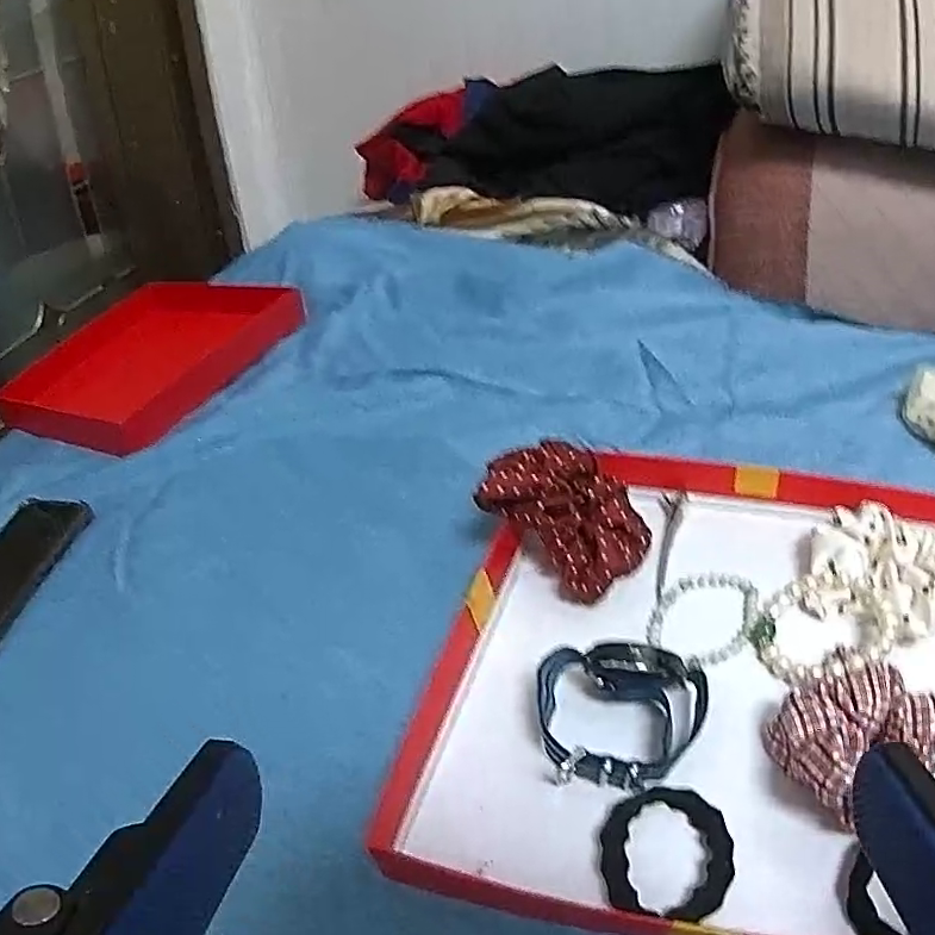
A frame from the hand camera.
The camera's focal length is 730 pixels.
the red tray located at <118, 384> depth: 58.8 centimetres.
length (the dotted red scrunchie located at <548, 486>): 8.8 centimetres.
